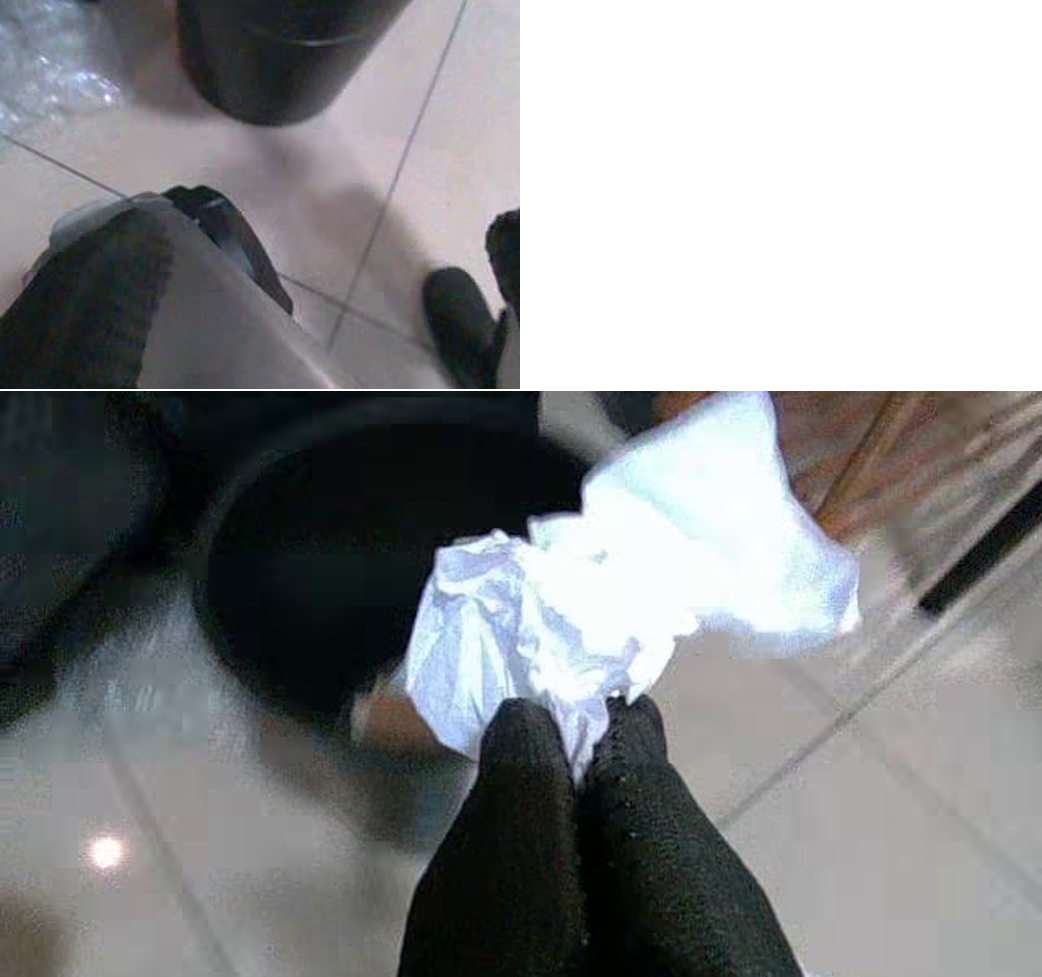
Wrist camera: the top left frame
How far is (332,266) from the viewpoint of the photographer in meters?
0.565

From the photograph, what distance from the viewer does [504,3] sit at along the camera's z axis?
692mm

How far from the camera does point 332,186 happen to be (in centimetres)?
58.9

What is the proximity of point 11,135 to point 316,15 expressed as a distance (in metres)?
0.322

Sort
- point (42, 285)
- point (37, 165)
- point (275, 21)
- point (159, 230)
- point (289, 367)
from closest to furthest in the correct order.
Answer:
point (42, 285), point (159, 230), point (289, 367), point (275, 21), point (37, 165)

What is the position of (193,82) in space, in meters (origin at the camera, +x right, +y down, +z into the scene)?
(-0.071, -0.123, 0.565)

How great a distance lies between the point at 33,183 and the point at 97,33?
0.166 meters

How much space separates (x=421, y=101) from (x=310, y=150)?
0.532 ft

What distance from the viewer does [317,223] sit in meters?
0.575

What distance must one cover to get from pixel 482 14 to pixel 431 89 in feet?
0.481

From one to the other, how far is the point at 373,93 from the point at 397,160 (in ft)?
0.294

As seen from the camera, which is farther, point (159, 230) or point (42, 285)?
point (159, 230)

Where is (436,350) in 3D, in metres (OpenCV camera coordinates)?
(0.193, 0.170, 0.556)

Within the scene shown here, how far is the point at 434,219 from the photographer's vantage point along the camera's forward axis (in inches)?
23.44

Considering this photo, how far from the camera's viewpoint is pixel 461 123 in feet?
2.078

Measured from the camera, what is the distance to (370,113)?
62.0 centimetres

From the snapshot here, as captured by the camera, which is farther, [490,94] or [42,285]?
[490,94]

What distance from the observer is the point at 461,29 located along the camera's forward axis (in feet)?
2.195

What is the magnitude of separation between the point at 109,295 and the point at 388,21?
379 mm

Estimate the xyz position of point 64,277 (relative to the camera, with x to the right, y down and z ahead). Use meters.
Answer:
(-0.028, 0.012, 0.076)

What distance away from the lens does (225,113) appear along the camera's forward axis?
0.578 m

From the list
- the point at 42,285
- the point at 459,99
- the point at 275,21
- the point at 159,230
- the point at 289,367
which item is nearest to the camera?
the point at 42,285

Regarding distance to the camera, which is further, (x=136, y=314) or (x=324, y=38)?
(x=324, y=38)
